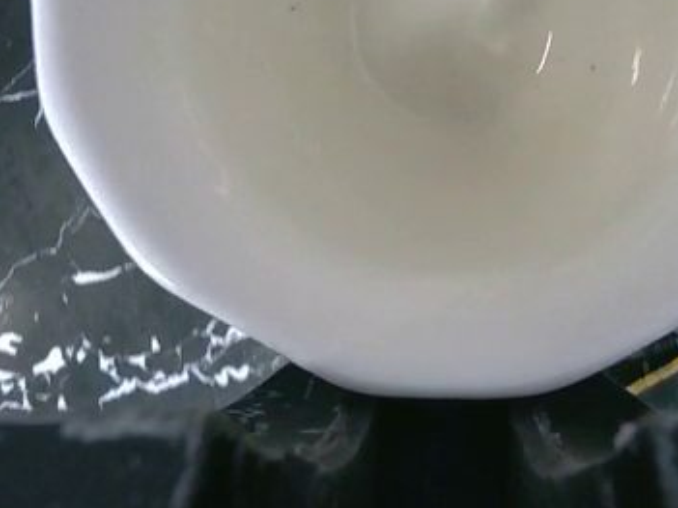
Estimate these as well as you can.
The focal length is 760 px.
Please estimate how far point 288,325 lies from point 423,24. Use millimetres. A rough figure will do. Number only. 43
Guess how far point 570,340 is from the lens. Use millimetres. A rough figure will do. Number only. 79
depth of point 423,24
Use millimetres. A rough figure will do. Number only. 96
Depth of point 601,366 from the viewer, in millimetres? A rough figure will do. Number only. 79
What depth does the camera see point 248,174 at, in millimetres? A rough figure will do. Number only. 87
